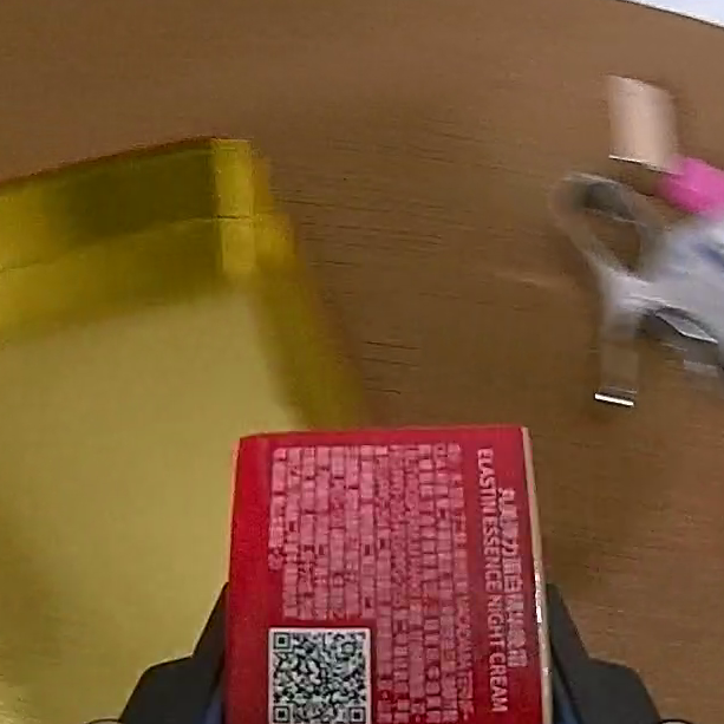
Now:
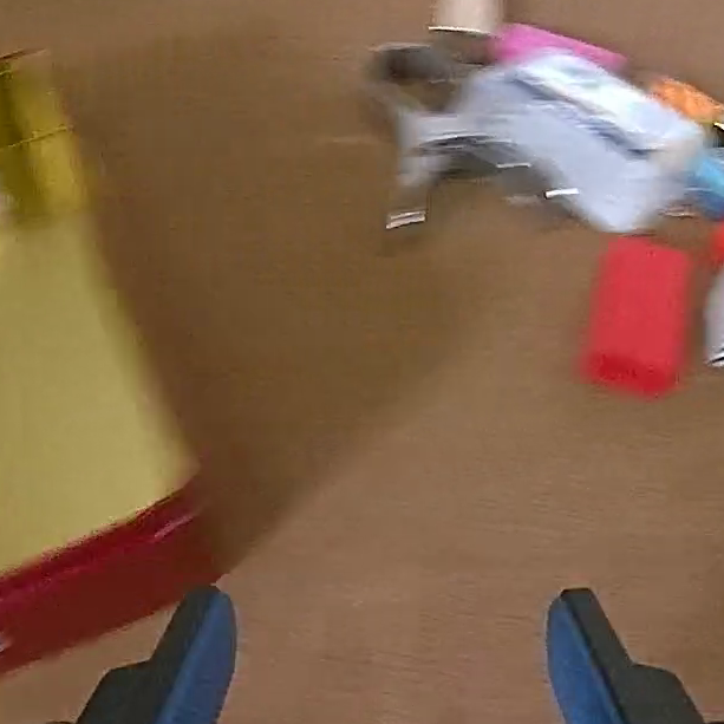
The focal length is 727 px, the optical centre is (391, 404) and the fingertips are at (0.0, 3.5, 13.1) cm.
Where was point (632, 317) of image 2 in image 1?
out of view
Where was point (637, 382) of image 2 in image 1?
out of view
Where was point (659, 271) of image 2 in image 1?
out of view
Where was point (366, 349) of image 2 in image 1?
[570, 528]
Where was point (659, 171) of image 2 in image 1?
out of view
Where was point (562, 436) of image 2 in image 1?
out of view
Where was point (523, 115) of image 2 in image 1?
[713, 289]
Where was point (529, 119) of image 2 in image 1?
[718, 295]
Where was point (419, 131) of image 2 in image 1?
[617, 291]
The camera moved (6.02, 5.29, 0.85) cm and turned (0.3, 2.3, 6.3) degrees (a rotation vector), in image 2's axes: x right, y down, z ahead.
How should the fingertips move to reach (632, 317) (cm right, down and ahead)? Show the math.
Same point in image 1: out of view, so can't triangulate
Estimated depth ≈ 22.6 cm
Right of the camera ≈ 7.8 cm
Down from the camera ≈ -2.8 cm
From the fingertips = (right, down, depth) − fingertips = (7.8, -2.8, 22.6) − (0.0, 3.5, 13.1) = (7.8, -6.3, 9.5) cm
If I closed now, would that point be between the fingertips? no
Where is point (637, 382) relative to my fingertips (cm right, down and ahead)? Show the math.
Same point in image 1: out of view, so can't triangulate
Estimated depth ≈ 21.9 cm
Right of the camera ≈ 7.7 cm
Down from the camera ≈ -0.7 cm
From the fingertips = (right, down, depth) − fingertips = (7.7, -0.7, 21.9) − (0.0, 3.5, 13.1) = (7.7, -4.2, 8.8) cm
If I closed now, would that point be between the fingertips? no
